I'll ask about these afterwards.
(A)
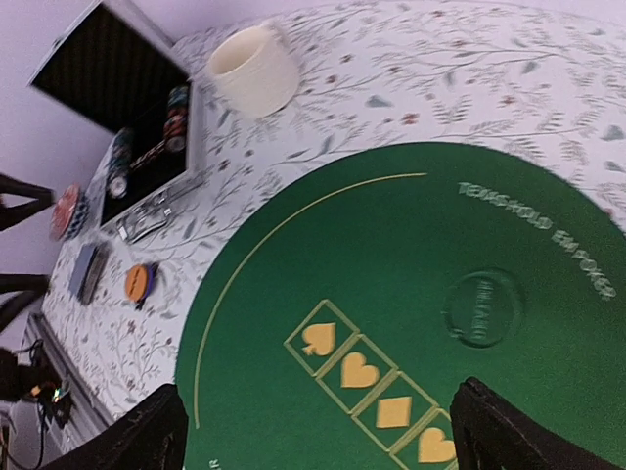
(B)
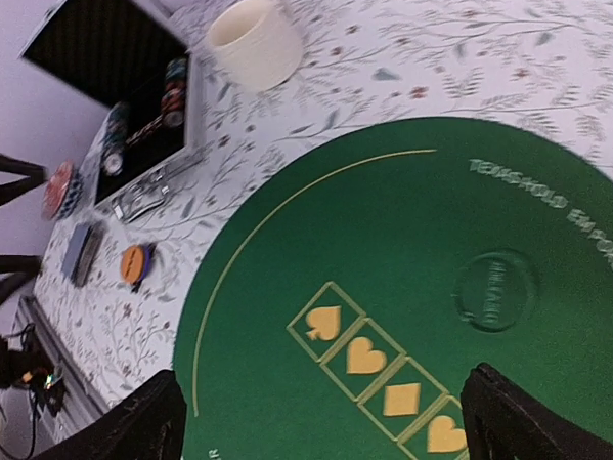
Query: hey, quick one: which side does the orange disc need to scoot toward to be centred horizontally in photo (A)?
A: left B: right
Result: B
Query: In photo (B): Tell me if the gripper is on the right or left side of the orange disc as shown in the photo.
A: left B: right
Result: B
